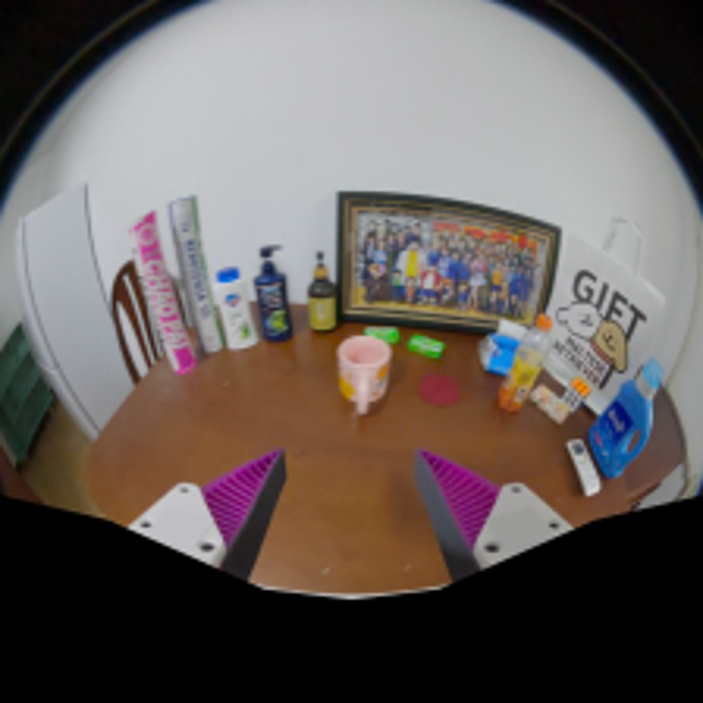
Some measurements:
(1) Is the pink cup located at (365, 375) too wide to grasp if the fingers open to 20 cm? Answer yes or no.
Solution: No.
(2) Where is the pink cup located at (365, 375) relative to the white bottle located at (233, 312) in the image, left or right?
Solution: Right.
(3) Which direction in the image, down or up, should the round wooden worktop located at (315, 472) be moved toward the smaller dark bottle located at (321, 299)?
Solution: Up.
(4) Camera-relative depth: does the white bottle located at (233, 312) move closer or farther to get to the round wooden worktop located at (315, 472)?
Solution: Closer.
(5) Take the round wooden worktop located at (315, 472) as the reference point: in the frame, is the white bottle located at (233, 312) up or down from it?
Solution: Up.
